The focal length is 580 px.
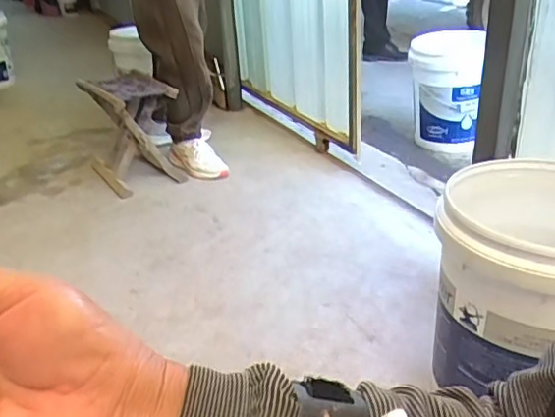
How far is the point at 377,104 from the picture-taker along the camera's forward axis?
2554 millimetres

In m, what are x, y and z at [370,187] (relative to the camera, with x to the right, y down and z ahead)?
(0.281, -0.064, 1.759)

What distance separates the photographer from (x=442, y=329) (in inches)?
36.18

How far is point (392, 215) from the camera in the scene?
159.6cm

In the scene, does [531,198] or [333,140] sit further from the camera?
[333,140]

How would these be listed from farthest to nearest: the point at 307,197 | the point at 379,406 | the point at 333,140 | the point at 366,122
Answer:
the point at 366,122 → the point at 333,140 → the point at 307,197 → the point at 379,406

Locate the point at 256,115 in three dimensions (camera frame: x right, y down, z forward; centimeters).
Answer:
(-8.7, -38.9, 243.3)

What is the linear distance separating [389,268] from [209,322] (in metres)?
0.460

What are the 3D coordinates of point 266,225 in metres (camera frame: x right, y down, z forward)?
(-0.029, 0.045, 1.534)

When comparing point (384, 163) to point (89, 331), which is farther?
point (384, 163)

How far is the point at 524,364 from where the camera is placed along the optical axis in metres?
0.797

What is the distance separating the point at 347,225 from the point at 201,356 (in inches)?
22.44

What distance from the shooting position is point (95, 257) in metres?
1.435

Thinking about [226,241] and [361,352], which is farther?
[226,241]

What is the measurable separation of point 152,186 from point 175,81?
31.9 centimetres

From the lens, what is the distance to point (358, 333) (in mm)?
1148

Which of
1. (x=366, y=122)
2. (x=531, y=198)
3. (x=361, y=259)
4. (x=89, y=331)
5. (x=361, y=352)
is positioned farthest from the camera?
(x=366, y=122)

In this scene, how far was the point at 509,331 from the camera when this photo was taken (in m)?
0.783

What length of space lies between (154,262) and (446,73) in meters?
1.279

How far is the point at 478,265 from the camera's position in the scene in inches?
30.23

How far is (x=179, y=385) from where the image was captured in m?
0.237

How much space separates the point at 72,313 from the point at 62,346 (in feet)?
0.048

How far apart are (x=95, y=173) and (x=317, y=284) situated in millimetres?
886
